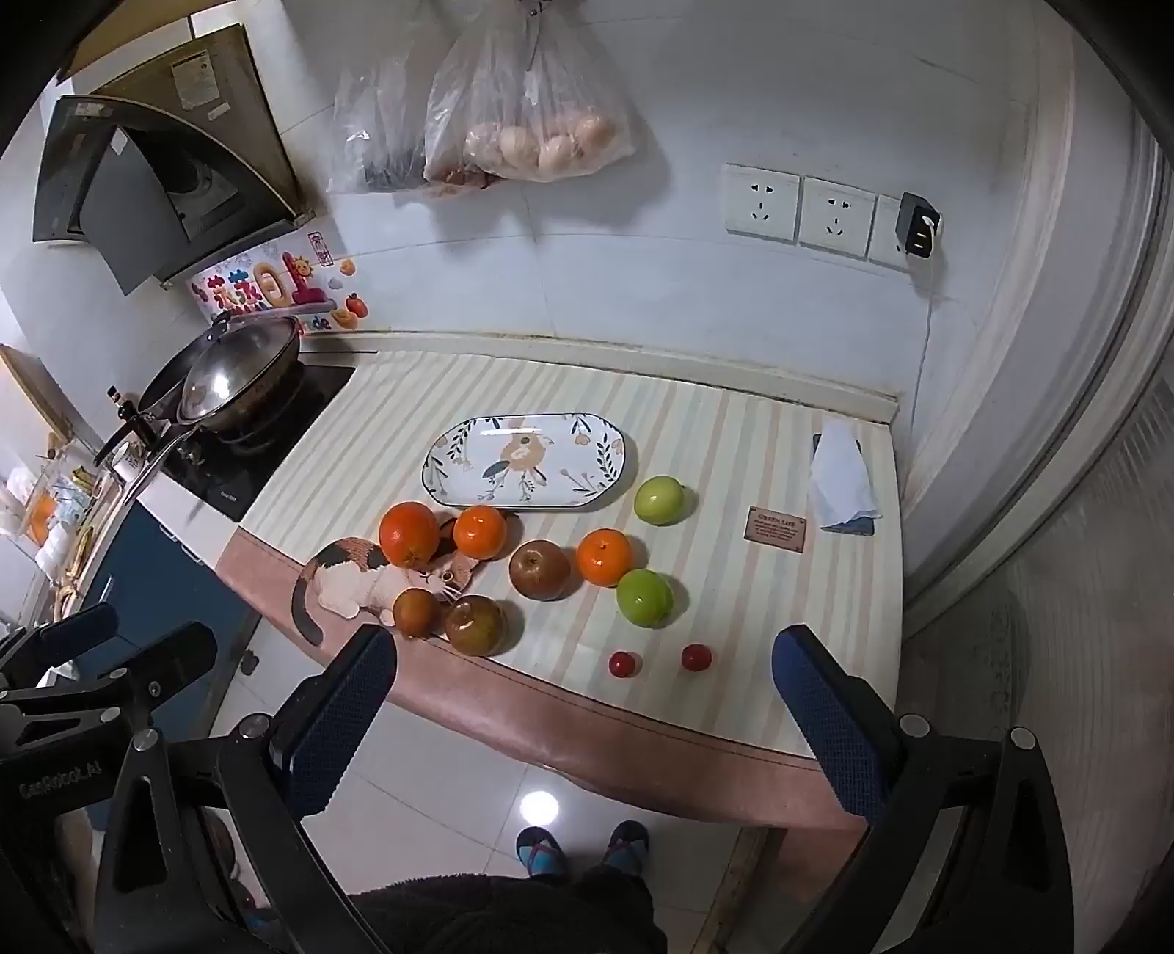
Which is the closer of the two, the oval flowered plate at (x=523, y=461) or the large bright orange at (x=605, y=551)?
The large bright orange

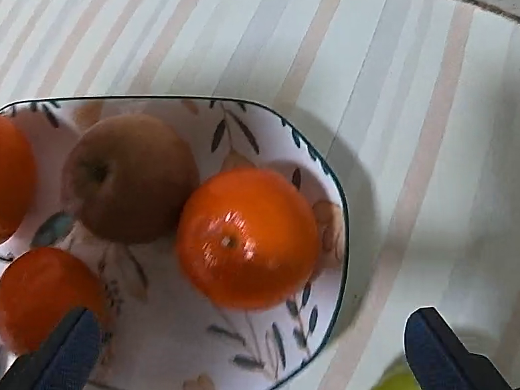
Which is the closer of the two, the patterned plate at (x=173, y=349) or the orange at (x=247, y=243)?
The orange

